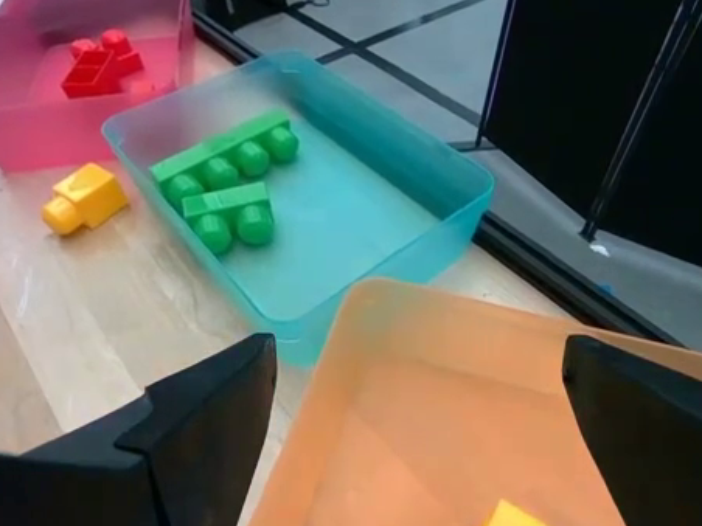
Seen from the camera, the spot at x=668, y=255 lies further off than the spot at x=97, y=241 by about 100 cm.
Seen from the camera, the spot at x=152, y=121 lies further off than the spot at x=344, y=435 by about 12 cm.
Seen from the camera, the spot at x=561, y=148 lies further off than the spot at x=440, y=343 by about 119 cm.
